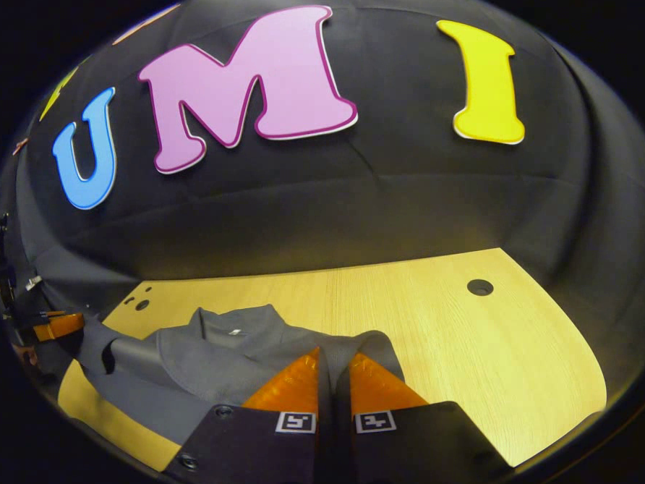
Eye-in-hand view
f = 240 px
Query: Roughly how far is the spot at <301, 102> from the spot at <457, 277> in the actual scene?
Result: ~43.6 cm
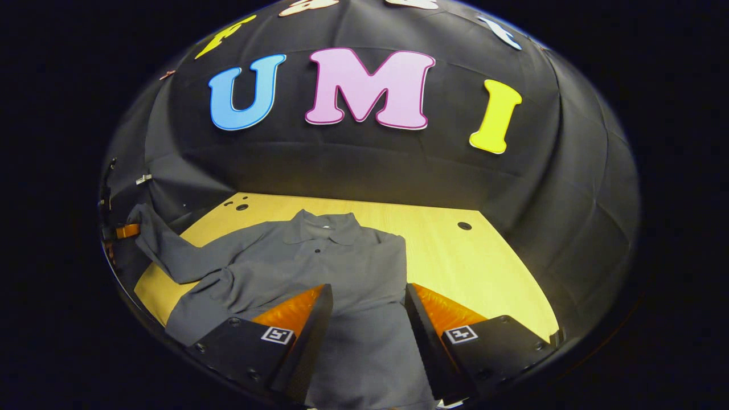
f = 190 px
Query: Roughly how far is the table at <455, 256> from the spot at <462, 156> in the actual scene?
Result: ~35.4 cm
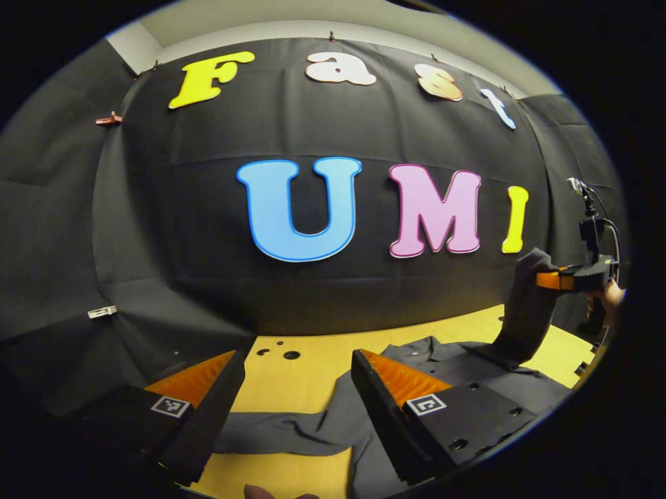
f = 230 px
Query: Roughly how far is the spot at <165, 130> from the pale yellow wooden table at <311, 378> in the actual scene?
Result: ~94.6 cm
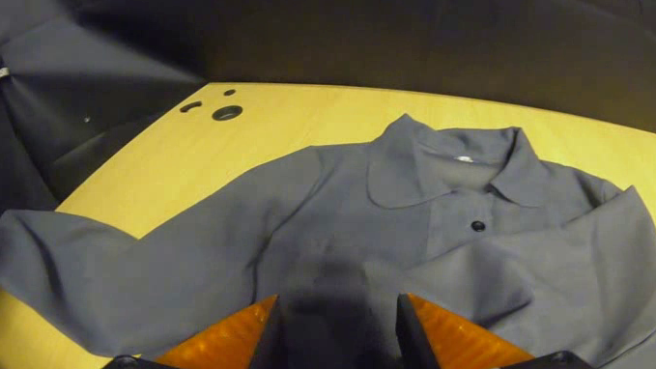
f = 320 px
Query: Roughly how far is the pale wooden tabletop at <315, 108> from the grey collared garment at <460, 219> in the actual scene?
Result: ~29.6 cm
